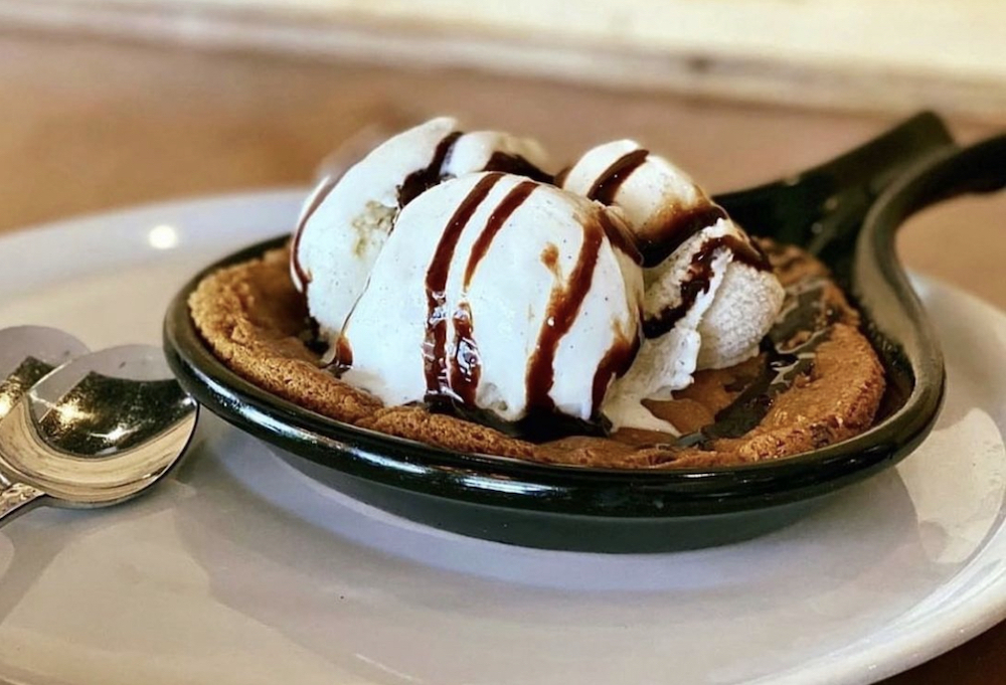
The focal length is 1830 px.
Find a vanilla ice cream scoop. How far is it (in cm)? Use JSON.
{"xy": [498, 302], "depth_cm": 37.5}
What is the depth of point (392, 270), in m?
0.388
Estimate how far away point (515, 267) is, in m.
0.375
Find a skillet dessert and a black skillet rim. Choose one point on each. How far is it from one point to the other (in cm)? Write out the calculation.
Skillet dessert: at (546, 314), depth ≈ 37.4 cm
Black skillet rim: at (593, 481), depth ≈ 34.4 cm
Difference in the image plane ≈ 3.3 cm
Depth difference = 37.4 - 34.4 = 3.0 cm
Distance = √(difference in the image plane² + depth difference²) = √(3.3² + 3.0²) = 4.5 cm
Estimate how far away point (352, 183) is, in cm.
41.5
